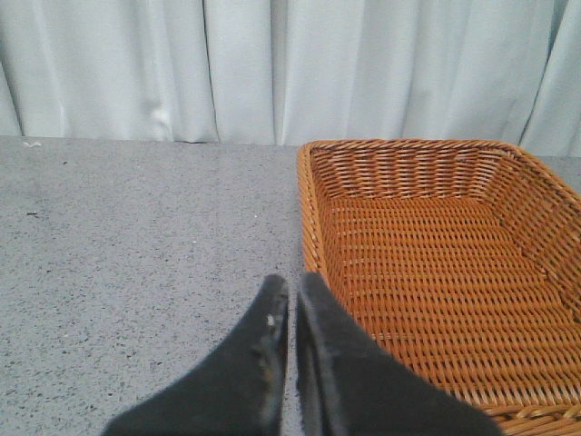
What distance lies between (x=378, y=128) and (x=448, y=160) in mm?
159

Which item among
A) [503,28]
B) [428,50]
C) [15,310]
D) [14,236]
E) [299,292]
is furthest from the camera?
[428,50]

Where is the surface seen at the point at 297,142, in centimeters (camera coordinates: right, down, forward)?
(0.9, -8.3, 64.2)

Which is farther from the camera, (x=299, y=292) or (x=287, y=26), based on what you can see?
(x=287, y=26)

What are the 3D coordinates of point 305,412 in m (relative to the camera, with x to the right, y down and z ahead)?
(0.003, 0.045, 0.096)

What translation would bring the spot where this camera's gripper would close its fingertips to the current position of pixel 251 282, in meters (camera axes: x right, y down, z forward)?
(-0.034, 0.038, 0.263)

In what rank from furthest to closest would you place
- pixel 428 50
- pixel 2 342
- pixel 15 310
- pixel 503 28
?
pixel 428 50 > pixel 503 28 > pixel 15 310 > pixel 2 342

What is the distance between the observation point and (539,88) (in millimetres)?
588

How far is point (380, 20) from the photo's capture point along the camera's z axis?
1.813 ft

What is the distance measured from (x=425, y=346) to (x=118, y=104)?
50.4cm

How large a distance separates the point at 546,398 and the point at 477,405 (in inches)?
1.89

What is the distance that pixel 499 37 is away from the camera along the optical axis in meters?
0.540

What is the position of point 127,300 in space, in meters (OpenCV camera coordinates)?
(-0.129, 0.079, 0.356)

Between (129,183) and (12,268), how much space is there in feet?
0.558

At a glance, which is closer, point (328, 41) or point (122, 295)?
point (122, 295)

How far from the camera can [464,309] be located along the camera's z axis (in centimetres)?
34.3

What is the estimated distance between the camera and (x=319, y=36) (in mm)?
561

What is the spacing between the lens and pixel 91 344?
317 millimetres

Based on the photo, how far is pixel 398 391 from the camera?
6.1cm

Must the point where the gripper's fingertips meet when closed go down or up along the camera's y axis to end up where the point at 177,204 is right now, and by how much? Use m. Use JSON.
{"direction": "up", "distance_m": 0.027}

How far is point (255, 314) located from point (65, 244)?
0.388 metres

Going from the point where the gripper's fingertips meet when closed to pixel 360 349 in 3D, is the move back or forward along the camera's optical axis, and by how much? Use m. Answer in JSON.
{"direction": "back", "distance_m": 0.041}

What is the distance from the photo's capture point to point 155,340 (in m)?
0.322

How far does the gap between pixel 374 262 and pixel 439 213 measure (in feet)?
0.374

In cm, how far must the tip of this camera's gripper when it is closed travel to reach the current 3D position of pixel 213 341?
22.5

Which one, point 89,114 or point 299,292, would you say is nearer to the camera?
point 299,292

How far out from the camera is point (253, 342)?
77 mm
